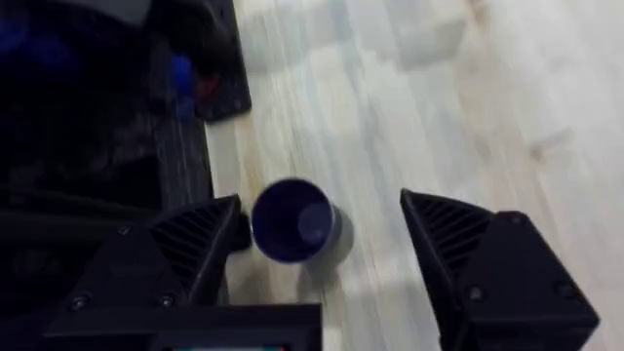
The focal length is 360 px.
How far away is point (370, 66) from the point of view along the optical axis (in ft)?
1.43

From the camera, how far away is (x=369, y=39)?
1.457 ft

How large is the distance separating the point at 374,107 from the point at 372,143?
1.76 inches

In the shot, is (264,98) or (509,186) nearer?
(509,186)

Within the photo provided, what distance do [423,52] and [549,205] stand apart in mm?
215

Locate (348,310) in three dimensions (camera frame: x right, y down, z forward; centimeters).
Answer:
(3.5, 15.1, 38.3)

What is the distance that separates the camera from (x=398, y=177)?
1.306 feet

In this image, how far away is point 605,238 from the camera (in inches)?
13.25

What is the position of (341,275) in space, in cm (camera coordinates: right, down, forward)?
(2.8, 11.6, 39.2)

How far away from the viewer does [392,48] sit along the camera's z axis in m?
0.43

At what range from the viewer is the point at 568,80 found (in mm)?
375

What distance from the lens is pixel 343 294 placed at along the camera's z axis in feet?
1.27

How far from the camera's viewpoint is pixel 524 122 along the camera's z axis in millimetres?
377

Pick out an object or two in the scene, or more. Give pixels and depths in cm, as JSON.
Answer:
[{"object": "navy cup", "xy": [295, 220], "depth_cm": 40.4}]

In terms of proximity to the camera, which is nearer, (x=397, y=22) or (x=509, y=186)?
(x=509, y=186)

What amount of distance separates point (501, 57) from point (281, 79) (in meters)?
0.26

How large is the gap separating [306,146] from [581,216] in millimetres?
293
